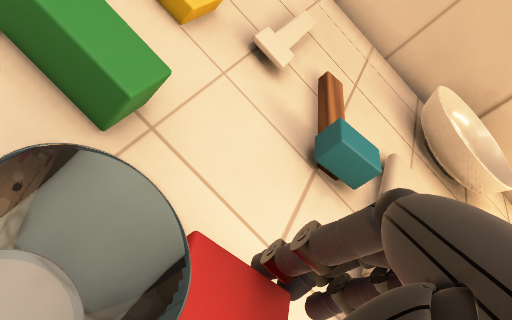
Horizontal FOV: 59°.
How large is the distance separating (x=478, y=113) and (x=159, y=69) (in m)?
0.549

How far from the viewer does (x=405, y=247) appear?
0.312 ft

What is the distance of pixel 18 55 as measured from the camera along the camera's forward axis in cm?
21.4

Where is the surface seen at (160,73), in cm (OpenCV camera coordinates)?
(-4.8, -4.4, 22.9)

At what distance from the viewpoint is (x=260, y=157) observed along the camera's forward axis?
0.995 ft

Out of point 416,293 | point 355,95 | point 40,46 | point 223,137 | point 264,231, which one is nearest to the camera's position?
point 416,293

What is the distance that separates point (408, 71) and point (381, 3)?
4.06 inches

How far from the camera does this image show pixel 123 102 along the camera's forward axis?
0.208m

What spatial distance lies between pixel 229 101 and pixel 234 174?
64 millimetres

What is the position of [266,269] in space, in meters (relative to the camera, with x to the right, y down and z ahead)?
(0.004, 0.041, 0.169)

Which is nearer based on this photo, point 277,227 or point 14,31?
point 14,31

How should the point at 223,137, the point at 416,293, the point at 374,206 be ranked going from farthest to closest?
the point at 223,137, the point at 374,206, the point at 416,293

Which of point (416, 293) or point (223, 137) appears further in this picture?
point (223, 137)

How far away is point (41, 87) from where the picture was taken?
0.698 feet

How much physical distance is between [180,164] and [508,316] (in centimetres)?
19.9

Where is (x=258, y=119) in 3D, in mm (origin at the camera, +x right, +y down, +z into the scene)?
(2, -29, 328)

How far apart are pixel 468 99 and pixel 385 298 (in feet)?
2.070

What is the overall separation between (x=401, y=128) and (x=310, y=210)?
27.1cm

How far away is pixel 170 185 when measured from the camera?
234 millimetres

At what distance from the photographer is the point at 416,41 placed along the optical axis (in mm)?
624

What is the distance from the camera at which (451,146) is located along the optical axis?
499mm

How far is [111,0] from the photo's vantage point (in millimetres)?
287

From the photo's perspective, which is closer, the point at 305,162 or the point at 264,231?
the point at 264,231
